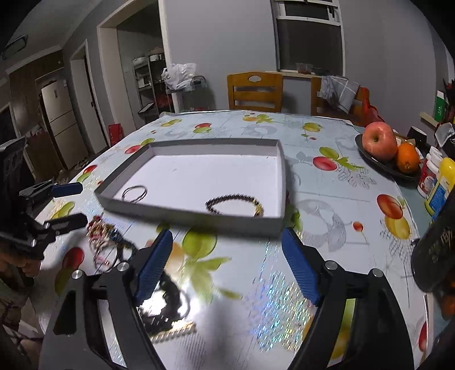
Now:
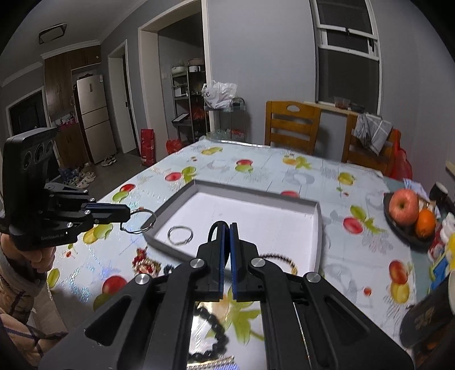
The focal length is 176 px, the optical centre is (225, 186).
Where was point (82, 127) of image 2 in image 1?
[51, 135]
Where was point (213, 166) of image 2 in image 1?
[172, 133]
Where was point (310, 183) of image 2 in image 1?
[272, 133]
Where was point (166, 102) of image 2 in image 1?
[130, 94]
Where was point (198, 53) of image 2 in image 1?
[158, 42]
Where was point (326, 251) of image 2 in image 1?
[296, 188]
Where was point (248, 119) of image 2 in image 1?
[211, 96]
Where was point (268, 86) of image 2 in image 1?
[227, 61]
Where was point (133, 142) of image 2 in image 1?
[102, 140]
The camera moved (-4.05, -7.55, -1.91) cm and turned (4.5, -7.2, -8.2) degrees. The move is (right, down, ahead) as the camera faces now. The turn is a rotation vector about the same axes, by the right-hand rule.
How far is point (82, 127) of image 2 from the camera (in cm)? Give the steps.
Match in image 1: (51, 135)
Lens distortion: too large to triangulate
Depth ≈ 233.6 cm
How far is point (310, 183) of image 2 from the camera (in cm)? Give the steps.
Match in image 1: (272, 133)
Lens distortion: too large to triangulate
Depth ≈ 44.6 cm
